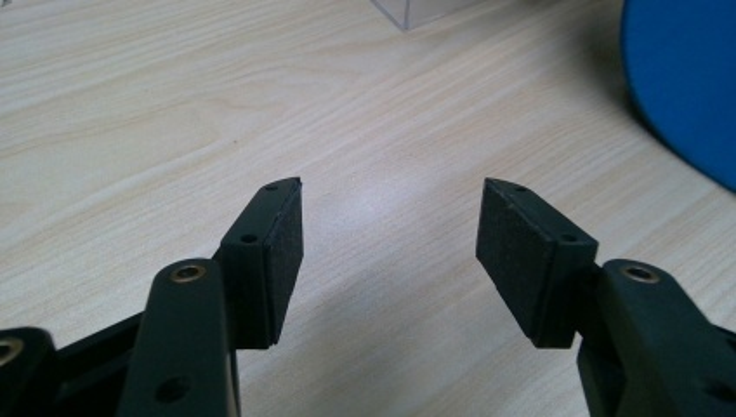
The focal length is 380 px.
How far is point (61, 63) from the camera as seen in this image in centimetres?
17.8

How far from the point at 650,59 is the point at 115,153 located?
8.79 inches

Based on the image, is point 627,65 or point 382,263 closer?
point 382,263

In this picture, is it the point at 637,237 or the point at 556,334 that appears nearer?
the point at 556,334

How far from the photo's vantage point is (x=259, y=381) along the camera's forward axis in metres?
0.113

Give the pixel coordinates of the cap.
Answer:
[681, 82]

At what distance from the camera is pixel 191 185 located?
0.480 ft

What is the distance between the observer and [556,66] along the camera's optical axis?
0.606 feet

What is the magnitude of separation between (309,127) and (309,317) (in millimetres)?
80

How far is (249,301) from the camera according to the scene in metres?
0.074

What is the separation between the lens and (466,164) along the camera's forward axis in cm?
15.4

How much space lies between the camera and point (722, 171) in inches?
5.91

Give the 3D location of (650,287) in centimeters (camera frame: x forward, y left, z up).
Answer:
(6.4, -4.8, -1.3)

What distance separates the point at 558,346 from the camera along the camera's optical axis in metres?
0.079

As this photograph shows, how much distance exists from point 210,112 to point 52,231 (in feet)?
0.243

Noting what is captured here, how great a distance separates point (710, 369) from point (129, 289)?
0.482 ft

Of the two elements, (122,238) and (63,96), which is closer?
(122,238)

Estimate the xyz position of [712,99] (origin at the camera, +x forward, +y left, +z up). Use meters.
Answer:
(0.149, -0.137, 0.043)
